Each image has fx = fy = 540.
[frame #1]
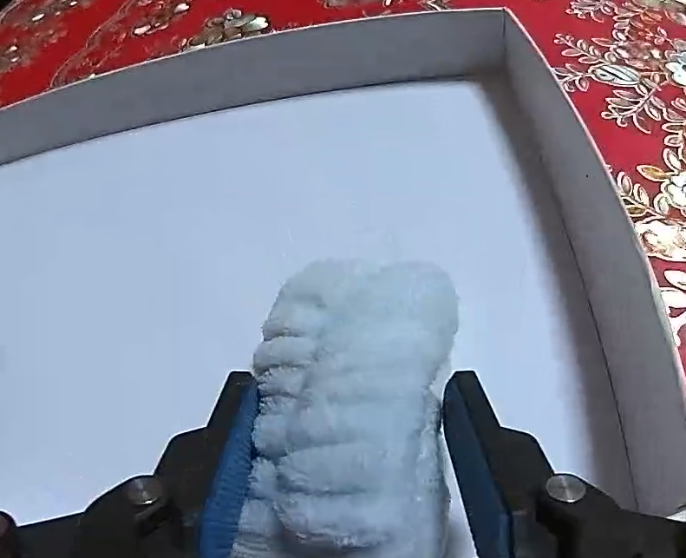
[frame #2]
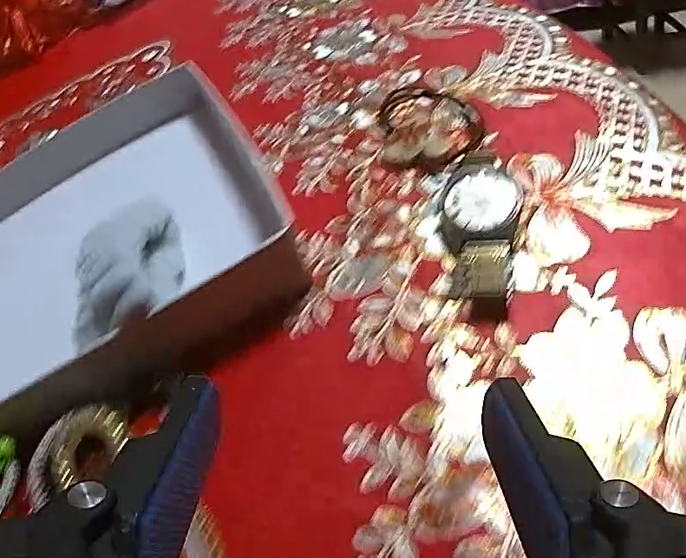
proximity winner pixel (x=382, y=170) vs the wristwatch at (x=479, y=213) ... The wristwatch at (x=479, y=213)
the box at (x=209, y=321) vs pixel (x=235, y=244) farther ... Pixel (x=235, y=244)
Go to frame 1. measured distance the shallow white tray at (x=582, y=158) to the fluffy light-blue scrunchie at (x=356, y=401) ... 10.7 centimeters
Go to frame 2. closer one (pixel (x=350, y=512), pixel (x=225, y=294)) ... Pixel (x=350, y=512)
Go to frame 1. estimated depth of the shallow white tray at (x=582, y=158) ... 15.3 centimeters
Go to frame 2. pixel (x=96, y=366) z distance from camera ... 19.6 centimeters
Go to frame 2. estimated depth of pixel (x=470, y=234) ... 21.2 centimeters
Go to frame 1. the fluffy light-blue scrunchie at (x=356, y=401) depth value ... 10.2 centimeters
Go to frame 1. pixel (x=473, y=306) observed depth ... 16.0 centimeters
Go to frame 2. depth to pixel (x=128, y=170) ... 32.7 centimeters
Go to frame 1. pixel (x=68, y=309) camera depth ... 18.8 centimeters
